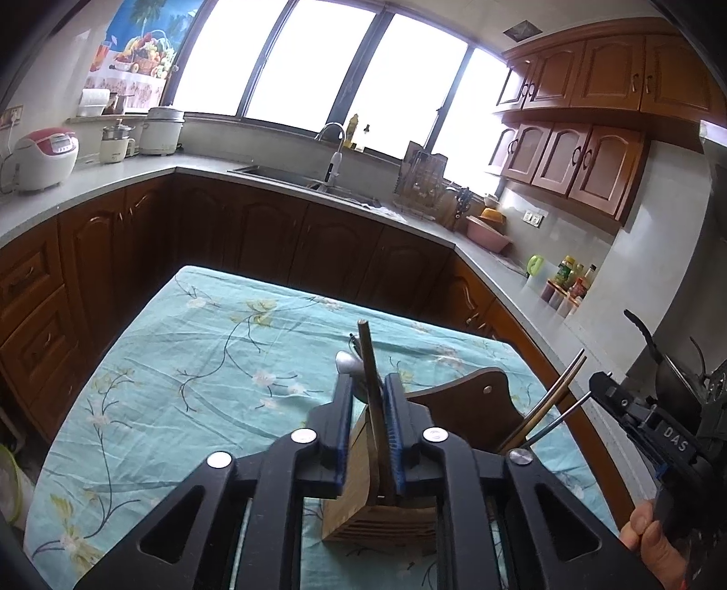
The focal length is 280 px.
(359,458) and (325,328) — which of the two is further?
(325,328)

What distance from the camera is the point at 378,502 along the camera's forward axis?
128mm

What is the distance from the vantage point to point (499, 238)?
5.078 feet

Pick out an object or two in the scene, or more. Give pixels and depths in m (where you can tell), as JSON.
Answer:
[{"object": "floral teal cloth", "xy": [205, 363], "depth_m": 0.294}, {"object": "wooden utensil holder", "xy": [373, 513], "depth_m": 0.133}, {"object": "brown stick-like handle", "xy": [367, 354]}]

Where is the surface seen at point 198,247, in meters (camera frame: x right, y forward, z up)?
(-0.828, 1.166, 0.314)

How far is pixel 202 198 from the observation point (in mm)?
1043

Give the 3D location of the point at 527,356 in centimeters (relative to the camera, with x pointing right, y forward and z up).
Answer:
(45.9, 70.7, -12.9)

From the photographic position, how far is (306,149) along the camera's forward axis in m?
1.480

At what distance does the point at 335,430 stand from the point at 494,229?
1.737 meters

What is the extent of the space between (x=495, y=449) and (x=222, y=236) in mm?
1332

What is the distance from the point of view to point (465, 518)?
0.045 metres

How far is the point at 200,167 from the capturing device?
3.351 ft

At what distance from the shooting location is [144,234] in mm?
911

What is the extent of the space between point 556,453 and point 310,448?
492 mm

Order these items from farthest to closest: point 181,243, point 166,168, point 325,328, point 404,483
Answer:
point 181,243, point 166,168, point 325,328, point 404,483

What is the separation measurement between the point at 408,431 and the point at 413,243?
126.1 cm

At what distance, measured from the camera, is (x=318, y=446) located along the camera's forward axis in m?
0.074

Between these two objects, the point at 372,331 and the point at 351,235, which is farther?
the point at 351,235
